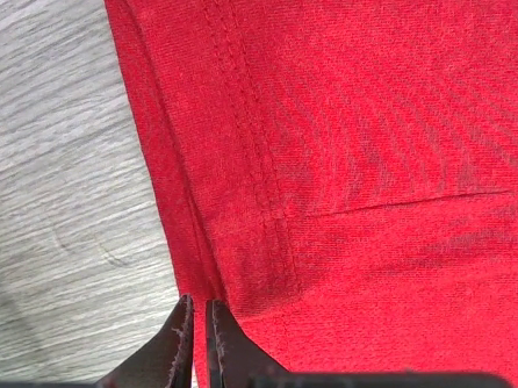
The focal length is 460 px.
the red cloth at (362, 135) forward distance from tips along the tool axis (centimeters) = 2.5
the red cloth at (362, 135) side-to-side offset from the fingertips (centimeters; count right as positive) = +4.6
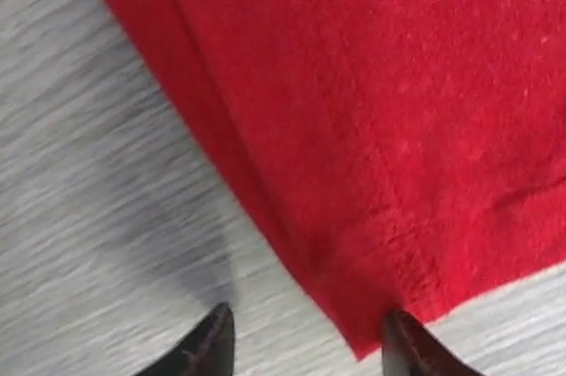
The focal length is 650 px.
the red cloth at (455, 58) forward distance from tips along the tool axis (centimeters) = 2.1
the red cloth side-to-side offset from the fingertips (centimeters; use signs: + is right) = +2.7
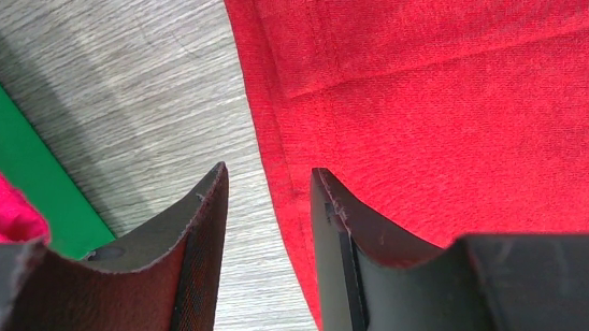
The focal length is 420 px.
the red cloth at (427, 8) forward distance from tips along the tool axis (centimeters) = 4.2
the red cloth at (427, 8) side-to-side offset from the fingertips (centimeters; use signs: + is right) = +5.5
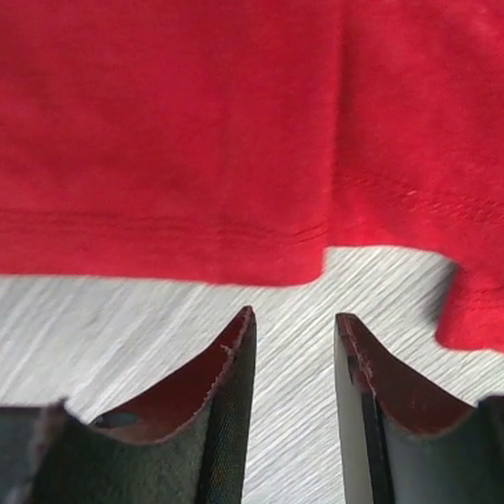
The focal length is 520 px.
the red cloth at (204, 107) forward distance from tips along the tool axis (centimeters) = 4.4
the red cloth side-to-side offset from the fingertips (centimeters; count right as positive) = -2.6
